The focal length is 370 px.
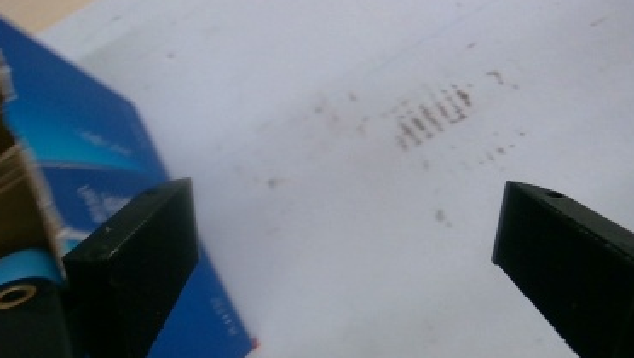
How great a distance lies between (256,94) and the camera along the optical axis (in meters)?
0.33

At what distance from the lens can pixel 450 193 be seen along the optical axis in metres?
0.31

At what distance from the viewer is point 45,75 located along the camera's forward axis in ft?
0.70

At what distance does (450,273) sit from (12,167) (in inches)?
11.67

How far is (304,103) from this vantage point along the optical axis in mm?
327

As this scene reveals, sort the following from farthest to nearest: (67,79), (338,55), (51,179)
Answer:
(338,55)
(67,79)
(51,179)

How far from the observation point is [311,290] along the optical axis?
1.006 feet

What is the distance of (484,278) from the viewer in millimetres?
299

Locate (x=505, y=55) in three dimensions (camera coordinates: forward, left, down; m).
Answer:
(0.321, -0.161, -0.106)

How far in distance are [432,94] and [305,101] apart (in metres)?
0.11

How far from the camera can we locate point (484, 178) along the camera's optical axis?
0.31m

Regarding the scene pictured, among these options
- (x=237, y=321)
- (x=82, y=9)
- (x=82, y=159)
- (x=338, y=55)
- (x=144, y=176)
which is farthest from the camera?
(x=82, y=9)

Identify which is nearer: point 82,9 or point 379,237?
point 379,237

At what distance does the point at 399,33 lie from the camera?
33.0 centimetres

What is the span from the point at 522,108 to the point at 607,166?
8.1cm

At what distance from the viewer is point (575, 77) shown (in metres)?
0.32

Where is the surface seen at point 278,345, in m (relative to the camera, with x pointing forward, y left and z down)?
(0.302, 0.032, 0.138)

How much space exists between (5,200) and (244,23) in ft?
0.78

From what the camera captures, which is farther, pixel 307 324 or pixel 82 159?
pixel 307 324

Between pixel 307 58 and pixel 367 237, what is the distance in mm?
166

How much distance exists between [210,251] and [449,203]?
20.6cm

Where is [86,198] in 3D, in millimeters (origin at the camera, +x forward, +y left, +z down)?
(189, 121, 10)

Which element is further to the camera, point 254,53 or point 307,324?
point 254,53
